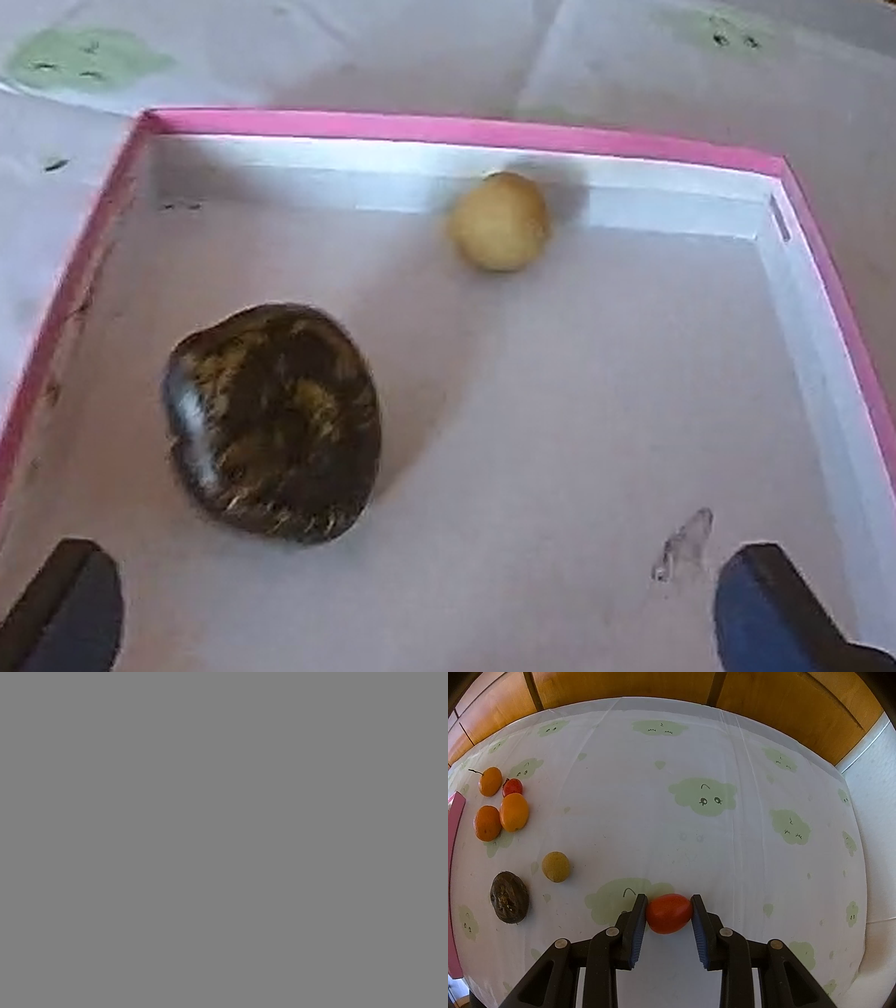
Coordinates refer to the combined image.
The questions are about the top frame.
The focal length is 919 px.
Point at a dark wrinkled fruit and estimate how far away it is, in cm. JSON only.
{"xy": [276, 422], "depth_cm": 17.5}
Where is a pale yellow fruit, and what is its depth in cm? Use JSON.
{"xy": [499, 220], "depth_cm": 23.7}
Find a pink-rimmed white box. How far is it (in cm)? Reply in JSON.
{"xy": [842, 337], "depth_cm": 20.5}
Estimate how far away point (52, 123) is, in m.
0.288
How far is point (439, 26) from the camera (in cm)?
34.4
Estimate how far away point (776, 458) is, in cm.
21.0
